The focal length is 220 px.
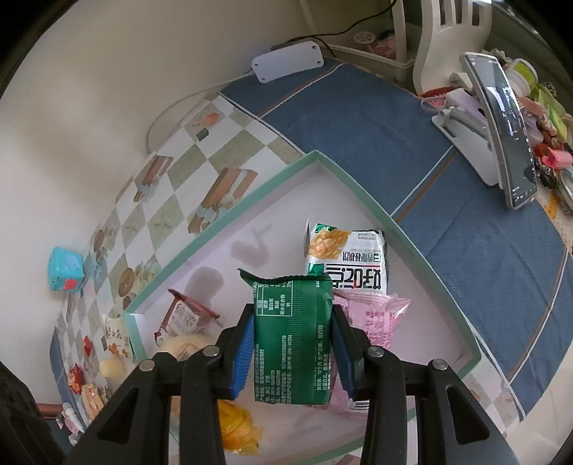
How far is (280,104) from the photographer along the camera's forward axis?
0.27 m

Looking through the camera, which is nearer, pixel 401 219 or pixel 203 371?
pixel 203 371

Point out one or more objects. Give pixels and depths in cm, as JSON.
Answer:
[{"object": "pink packet", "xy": [372, 322], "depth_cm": 12.9}, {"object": "green packet", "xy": [292, 336], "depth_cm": 10.6}, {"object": "white-and-green packet", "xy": [347, 258], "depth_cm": 15.6}, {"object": "stand", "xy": [464, 142], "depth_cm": 17.5}, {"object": "power strip", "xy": [287, 64], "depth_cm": 27.4}]

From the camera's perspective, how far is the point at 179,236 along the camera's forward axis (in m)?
0.25

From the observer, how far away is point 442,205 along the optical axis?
0.566 ft

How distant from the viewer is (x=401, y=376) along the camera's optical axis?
0.06m

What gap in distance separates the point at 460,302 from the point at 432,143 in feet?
0.57

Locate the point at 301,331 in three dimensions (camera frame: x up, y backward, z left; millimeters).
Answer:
(-40, -107, -6)

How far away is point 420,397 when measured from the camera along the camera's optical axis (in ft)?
0.20

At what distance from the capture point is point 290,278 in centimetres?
11.9

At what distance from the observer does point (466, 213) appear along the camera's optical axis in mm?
163

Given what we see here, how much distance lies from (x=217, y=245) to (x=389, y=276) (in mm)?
170

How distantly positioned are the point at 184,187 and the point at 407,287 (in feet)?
0.96

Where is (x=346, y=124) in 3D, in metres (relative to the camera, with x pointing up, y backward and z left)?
(0.154, -0.227, -0.067)

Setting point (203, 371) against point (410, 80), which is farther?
point (410, 80)

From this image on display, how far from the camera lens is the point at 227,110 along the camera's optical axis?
0.976 ft

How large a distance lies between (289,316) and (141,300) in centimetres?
21.3

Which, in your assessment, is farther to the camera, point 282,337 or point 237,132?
point 237,132
